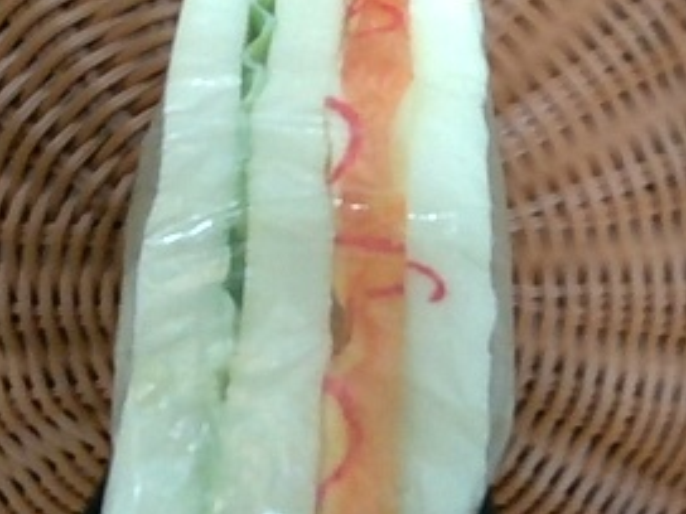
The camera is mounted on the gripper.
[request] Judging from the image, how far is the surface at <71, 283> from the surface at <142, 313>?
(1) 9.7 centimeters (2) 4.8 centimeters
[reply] 1
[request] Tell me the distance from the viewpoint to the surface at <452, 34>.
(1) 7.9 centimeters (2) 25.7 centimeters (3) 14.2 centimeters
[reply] 3
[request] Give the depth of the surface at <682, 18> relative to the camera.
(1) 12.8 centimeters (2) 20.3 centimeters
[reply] 2
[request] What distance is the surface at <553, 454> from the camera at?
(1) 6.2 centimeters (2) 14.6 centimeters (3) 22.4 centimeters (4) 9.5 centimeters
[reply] 3
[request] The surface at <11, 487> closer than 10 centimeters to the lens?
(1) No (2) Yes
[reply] 1
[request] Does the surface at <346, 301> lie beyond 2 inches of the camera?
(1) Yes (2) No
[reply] 1
